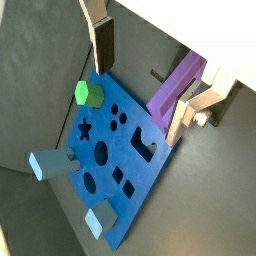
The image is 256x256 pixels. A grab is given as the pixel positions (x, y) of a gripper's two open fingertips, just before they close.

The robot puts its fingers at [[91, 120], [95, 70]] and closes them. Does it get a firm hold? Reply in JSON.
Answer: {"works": true}

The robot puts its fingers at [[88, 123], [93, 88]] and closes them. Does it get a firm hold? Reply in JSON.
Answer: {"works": false, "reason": "finger_hits_object"}

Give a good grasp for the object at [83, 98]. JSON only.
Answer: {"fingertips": [[89, 113], [94, 77]]}

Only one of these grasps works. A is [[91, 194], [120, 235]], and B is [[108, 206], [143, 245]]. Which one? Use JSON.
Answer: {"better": "A", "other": "finger_hits_object"}

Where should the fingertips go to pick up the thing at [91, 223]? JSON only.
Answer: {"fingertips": [[99, 194], [105, 238]]}

